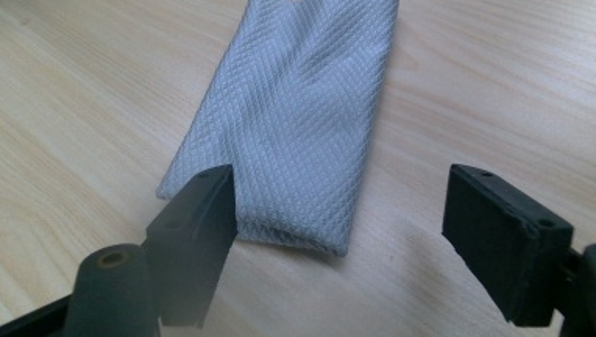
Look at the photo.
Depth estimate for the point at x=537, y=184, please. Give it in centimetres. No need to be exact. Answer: Its depth is about 13 cm.
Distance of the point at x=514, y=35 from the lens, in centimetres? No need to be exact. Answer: The camera is 16 cm from the point at x=514, y=35.
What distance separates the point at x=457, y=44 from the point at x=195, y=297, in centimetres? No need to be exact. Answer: ~16 cm
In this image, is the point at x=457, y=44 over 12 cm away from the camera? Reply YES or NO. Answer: YES.
